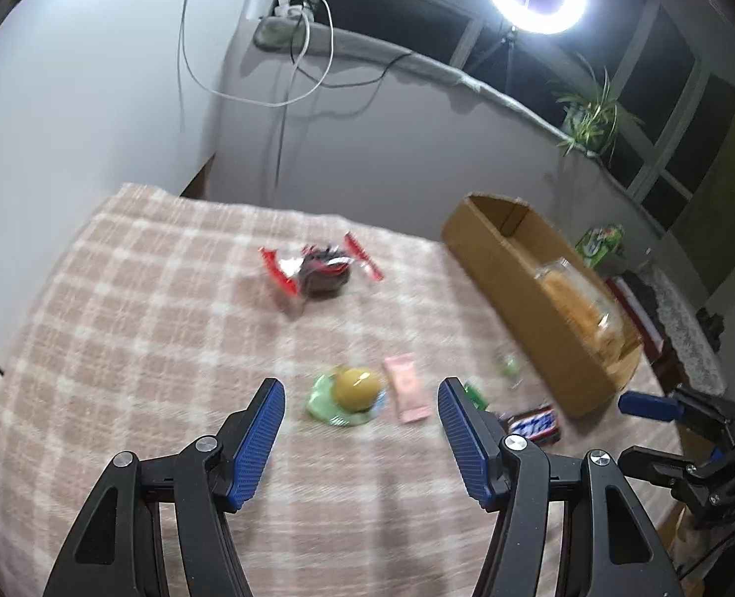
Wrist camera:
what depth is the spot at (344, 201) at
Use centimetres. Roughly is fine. Close to 70 cm.
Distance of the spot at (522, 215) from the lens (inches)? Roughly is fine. About 15 in.
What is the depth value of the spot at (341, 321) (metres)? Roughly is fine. About 0.22 m from the camera.
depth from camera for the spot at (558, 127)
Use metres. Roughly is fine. Around 0.61 m.
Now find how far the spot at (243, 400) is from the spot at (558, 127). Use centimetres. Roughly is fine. The distance is about 90 cm.
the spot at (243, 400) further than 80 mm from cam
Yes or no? yes
